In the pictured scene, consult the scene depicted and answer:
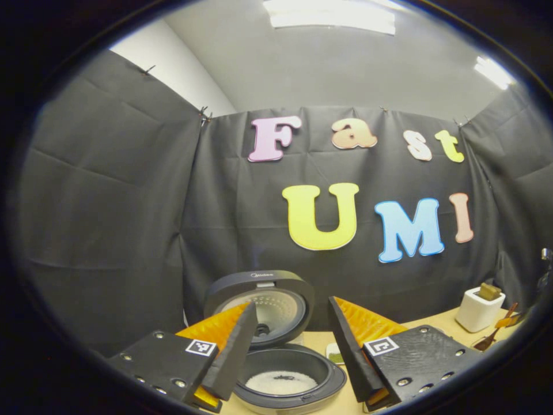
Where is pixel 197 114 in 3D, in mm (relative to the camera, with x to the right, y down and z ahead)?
(-620, -802, 1158)

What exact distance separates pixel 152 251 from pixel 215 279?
35.6cm

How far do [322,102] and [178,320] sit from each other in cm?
320.9

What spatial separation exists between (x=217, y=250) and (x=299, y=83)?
2.626m

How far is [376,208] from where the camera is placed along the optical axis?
0.795 meters

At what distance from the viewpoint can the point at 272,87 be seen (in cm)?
224.1

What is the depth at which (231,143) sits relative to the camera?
3.658 feet

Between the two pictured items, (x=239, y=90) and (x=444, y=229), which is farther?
(x=239, y=90)

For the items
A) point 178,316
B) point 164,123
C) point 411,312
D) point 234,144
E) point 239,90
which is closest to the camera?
point 411,312

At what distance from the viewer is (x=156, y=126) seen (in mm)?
790

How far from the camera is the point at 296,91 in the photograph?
2.221 metres

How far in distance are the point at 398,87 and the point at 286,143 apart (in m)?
2.139

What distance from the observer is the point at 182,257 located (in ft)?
2.944

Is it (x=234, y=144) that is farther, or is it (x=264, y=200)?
(x=234, y=144)

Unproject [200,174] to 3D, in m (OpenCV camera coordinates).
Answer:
(-0.468, -0.225, 1.049)

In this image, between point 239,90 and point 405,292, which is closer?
point 405,292

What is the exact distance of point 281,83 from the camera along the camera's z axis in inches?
83.74

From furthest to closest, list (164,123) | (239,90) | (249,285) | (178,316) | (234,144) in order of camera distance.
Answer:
(239,90) > (234,144) > (164,123) > (178,316) > (249,285)

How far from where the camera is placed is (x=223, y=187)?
1.011 metres

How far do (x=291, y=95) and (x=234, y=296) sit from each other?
2951mm

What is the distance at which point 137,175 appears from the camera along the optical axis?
698 millimetres

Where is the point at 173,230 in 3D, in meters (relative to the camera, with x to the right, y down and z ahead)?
(-0.568, 0.139, 0.893)

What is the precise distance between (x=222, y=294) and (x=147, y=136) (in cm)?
96.0
